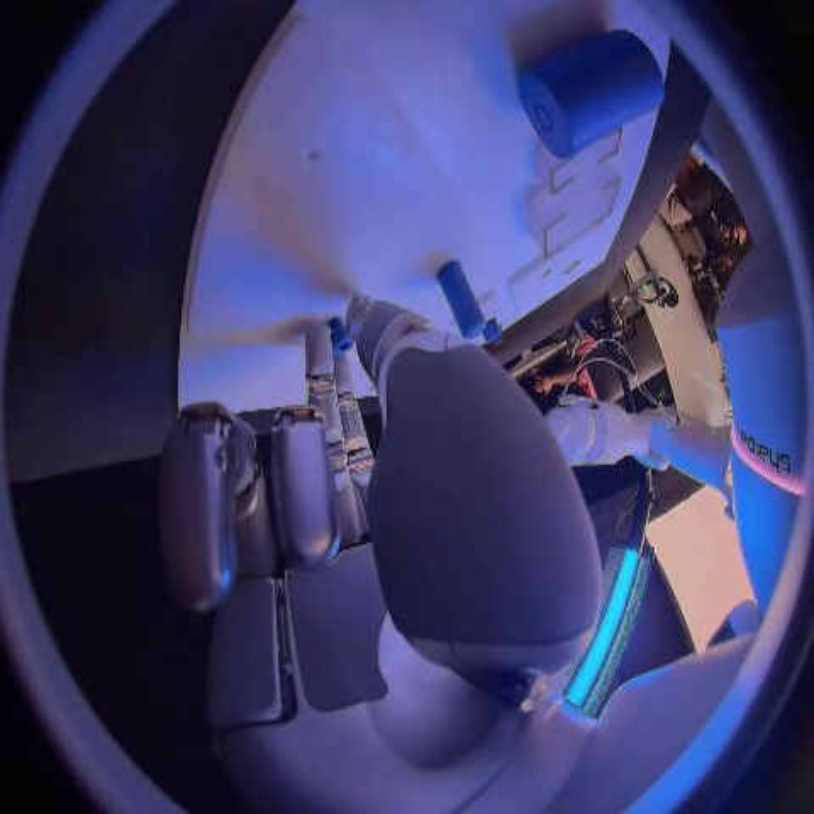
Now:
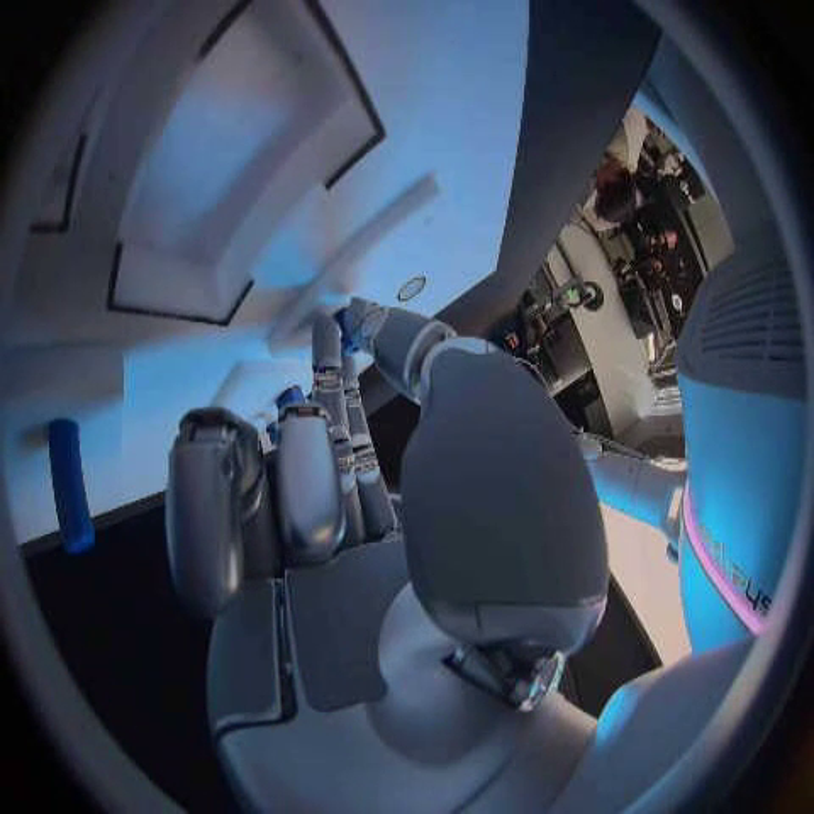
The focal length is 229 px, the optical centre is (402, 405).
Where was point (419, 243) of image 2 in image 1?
[584, 242]
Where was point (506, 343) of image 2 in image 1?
[593, 328]
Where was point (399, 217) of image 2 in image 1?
[584, 230]
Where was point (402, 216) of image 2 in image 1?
[585, 230]
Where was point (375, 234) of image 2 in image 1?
[575, 236]
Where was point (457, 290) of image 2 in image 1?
[581, 273]
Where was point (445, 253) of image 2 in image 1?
[588, 249]
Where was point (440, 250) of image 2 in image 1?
[587, 247]
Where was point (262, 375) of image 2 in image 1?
[492, 301]
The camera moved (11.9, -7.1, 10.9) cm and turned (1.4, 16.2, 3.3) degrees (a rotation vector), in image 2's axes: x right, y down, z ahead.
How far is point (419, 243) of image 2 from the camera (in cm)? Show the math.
In image 1: (584, 242)
Lens distortion: too large to triangulate
Depth ≈ 11.6 cm
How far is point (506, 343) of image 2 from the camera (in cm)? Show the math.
In image 1: (593, 328)
Lens distortion: too large to triangulate
Depth ≈ 63.4 cm
